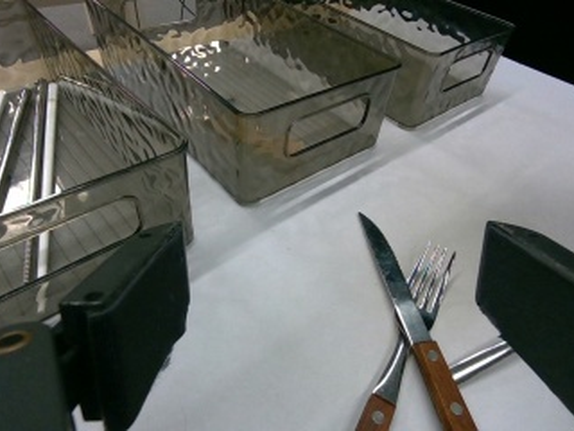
Check the photo: how much farther is the spot at (384, 288) than the spot at (79, 322)?
a) 7.1 inches
b) 14.5 inches
c) 3.5 inches
d) 29.8 inches
Answer: a
Identify whichever of the spot at (569, 237) and the spot at (67, 124) lies farther from the camera.
a) the spot at (67, 124)
b) the spot at (569, 237)
Answer: a
The spot at (243, 193) — depth?
a) 32.1 inches
b) 10.9 inches
c) 18.7 inches
Answer: b
In this picture, how far from the camera is the spot at (506, 189)?
a) 22.8 inches
b) 12.8 inches
Answer: b
Under 5 inches from the camera, the spot at (226, 272)?
a) Yes
b) No
Answer: b
If you measured straight from the spot at (67, 124) to the spot at (569, 237) with a ruler, what would you get?
a) 35.9 inches
b) 78.6 inches
c) 16.4 inches
Answer: c
How much is the distance from the spot at (243, 193) to the spot at (384, 288)?
a) 2.0 inches
b) 3.0 inches
c) 1.4 inches
d) 4.6 inches
Answer: d
